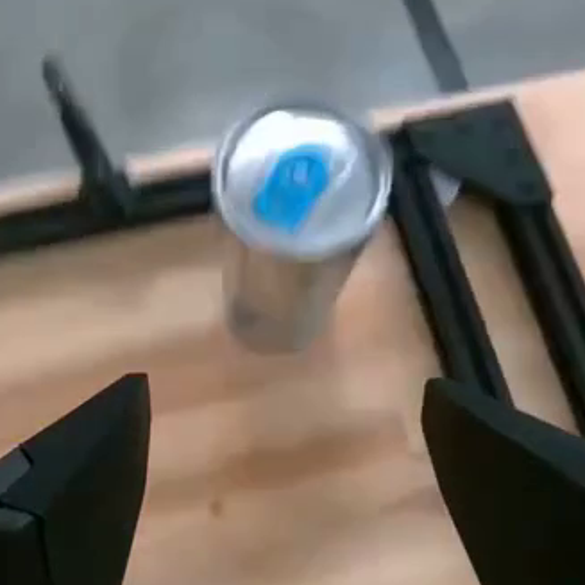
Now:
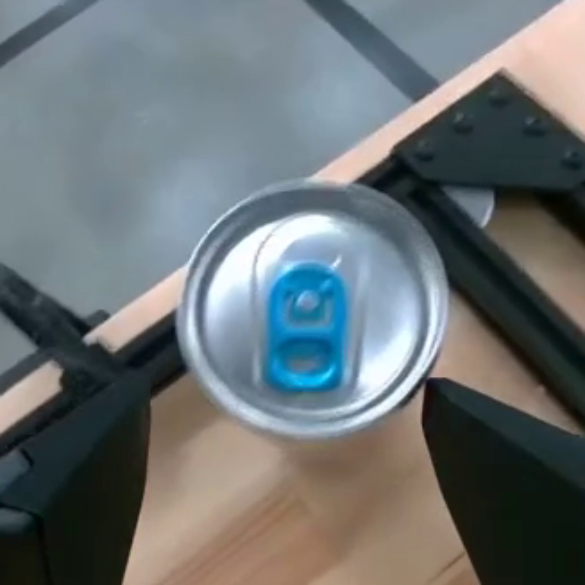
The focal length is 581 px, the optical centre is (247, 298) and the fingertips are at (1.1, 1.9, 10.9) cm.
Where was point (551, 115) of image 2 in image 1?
[530, 147]
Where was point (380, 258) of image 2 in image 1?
[356, 173]
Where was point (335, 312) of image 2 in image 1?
[316, 192]
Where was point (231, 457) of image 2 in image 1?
[186, 300]
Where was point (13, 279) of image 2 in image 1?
[77, 93]
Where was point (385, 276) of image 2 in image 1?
[354, 187]
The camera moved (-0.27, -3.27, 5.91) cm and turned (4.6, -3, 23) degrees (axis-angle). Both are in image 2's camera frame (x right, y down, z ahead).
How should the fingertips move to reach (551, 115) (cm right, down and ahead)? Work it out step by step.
In image 1: (530, 147)
Lens distortion: small
With the camera's turn undone = (530, 147) rotated by (-4.6, 3, -23) degrees = (487, 88)
Parallax in x = 487 - 551 = -64 px
Pixels from centre = 487 - 247 = 240 px
Depth = (focal length × move right - pixels from centre × move ahead) / parallax = (581 × (-0.27) - 240 × 5.91) / (-64) = (-156.87 - 1418.4) / (-64) = -1575.27 / (-64) = 24.6 cm
Right of the camera ≈ 13.0 cm
Down from the camera ≈ -7.9 cm
From the fingertips = (right, down, depth) - fingertips = (13.0, -7.9, 24.6) - (1.1, 1.9, 10.9) = (11.9, -9.8, 13.7) cm
Would the fingertips close on that exact spot? no
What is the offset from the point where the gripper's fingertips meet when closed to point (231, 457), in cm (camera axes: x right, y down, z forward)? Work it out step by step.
In image 1: (186, 300)
Lens distortion: small
With the camera's turn undone = (186, 300) rotated by (-4.6, 3, -23) degrees = (230, 363)
Parallax in y = 363 - 457 = -94 px
Pixels from centre = 363 - 298 = 65 px
Depth = (focal length × move down - pixels from centre × move ahead) / parallax = (581 × (-3.27) - 65 × 5.91) / (-94) = (-1899.87 - 384.15) / (-94) = -2284.02 / (-94) = 24.3 cm
Right of the camera = (x - centre x) × depth / focal length = (231 - 247) × 24.3 / 581 = -0.7 cm
Down from the camera = (y - centre y) × depth / focal length = (457 - 298) × 24.3 / 581 = 6.7 cm
From the fingertips = (right, down, depth) - fingertips = (-0.7, 6.7, 24.3) - (1.1, 1.9, 10.9) = (-1.8, 4.8, 13.4) cm
Would the fingertips close on that exact spot? no
